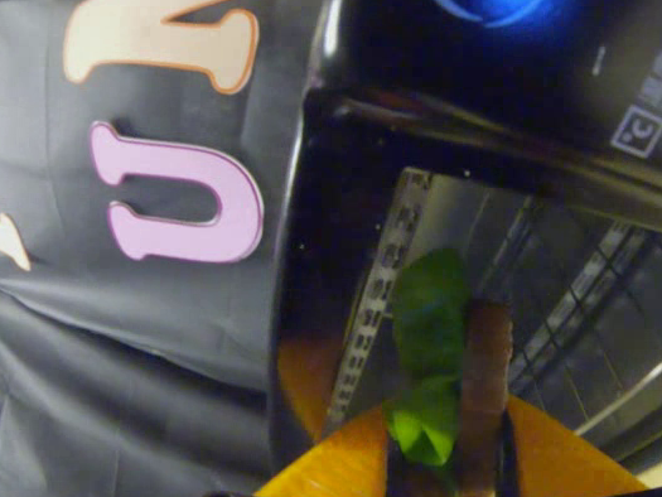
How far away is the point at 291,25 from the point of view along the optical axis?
1.518 ft

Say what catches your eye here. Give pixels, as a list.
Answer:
- bright green lettuce leaf (431, 331)
- sandwich (457, 382)
- toaster oven (518, 80)

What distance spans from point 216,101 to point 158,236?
317 millimetres

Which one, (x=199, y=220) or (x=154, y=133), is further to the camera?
(x=199, y=220)

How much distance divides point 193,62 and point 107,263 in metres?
0.504

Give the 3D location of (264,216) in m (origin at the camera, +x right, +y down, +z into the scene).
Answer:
(-0.113, -0.060, 0.685)

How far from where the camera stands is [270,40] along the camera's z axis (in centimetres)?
47.9

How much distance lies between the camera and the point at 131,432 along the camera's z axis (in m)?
0.781

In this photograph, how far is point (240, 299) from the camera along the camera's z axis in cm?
81.4

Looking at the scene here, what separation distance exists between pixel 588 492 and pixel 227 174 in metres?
0.638

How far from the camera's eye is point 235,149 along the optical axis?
0.599 meters

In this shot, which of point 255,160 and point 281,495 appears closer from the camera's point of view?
point 281,495

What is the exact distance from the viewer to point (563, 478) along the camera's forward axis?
0.073 m

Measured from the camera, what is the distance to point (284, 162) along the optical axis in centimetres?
61.2

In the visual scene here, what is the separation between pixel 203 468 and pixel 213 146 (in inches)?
28.75

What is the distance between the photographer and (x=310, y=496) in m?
0.085

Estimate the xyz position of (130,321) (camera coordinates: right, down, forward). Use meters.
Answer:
(-0.483, 0.189, 0.878)

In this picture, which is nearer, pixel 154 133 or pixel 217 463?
pixel 154 133
